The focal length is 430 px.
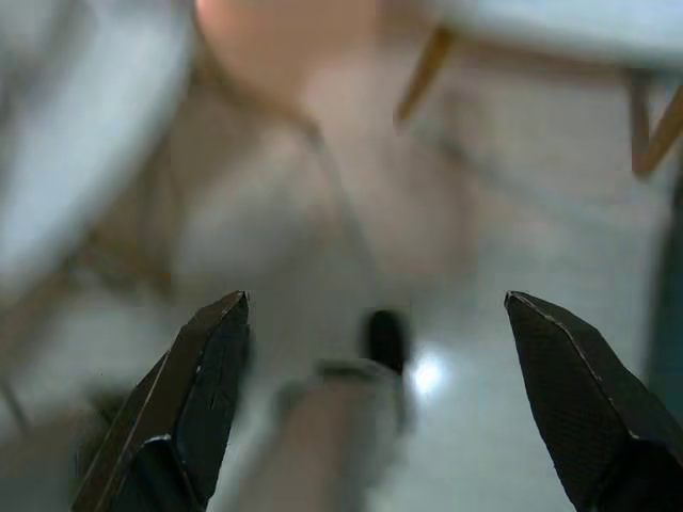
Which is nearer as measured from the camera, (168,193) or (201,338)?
(201,338)

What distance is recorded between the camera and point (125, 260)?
2.625 feet

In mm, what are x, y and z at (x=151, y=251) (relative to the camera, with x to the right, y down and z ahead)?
(-352, 0, 794)

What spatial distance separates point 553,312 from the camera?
0.308 ft

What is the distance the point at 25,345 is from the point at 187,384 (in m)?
0.954

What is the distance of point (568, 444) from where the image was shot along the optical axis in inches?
3.14

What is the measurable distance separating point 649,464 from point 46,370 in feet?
3.204

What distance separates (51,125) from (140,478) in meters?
0.323

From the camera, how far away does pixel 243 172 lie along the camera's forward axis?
76.8 centimetres

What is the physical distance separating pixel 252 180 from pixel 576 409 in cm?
72.9

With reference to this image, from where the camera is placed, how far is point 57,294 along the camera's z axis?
0.812 m

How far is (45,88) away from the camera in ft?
0.951

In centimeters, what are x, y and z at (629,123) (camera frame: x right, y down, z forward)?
(43.2, -19.3, 65.1)

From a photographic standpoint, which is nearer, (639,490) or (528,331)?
(639,490)

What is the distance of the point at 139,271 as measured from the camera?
2.608 ft

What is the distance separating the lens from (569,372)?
81mm

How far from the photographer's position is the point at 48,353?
81.2cm

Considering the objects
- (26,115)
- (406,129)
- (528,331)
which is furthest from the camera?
(406,129)

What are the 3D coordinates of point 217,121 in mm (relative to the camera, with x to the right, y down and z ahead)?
(-229, -238, 789)

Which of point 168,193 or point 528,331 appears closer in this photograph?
point 528,331

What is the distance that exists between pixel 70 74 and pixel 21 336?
2.406ft

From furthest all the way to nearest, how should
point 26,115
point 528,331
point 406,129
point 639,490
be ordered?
point 406,129, point 26,115, point 528,331, point 639,490

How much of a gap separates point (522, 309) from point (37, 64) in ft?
1.085
